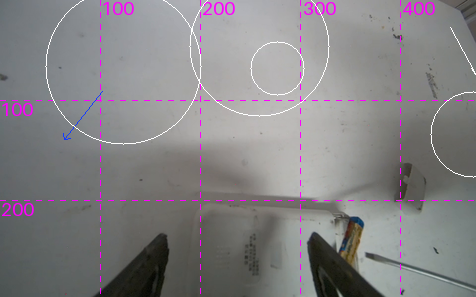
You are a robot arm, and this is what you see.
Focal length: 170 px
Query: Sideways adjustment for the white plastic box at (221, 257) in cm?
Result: 0.8cm to the left, roughly.
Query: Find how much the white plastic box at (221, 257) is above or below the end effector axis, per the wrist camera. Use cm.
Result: Jog 1.3cm down.
